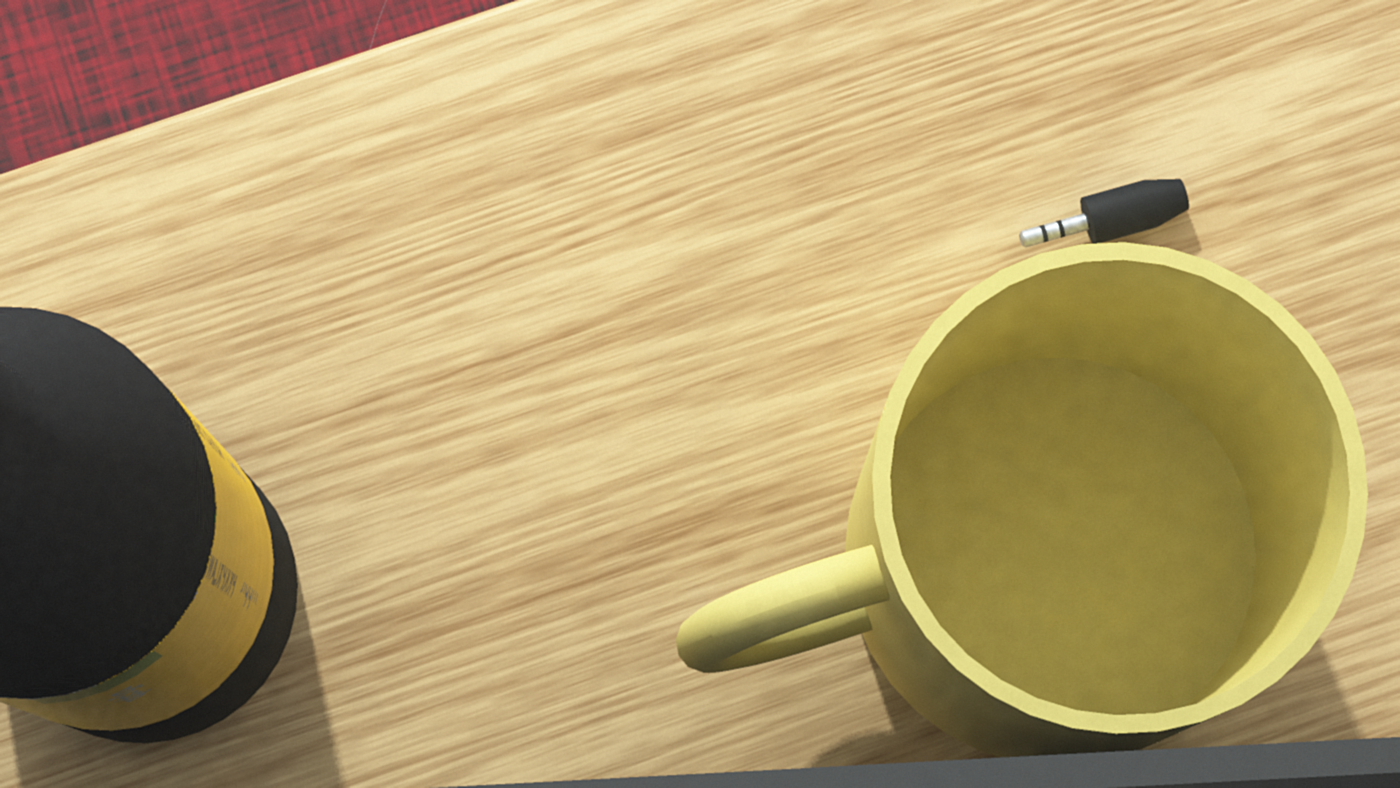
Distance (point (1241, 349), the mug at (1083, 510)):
3 inches.
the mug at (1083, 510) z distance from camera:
26 inches.
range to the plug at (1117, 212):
26 inches.
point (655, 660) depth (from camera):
26 inches.
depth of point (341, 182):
26 inches.
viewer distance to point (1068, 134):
26 inches.
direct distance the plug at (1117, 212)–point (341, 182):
6 inches.
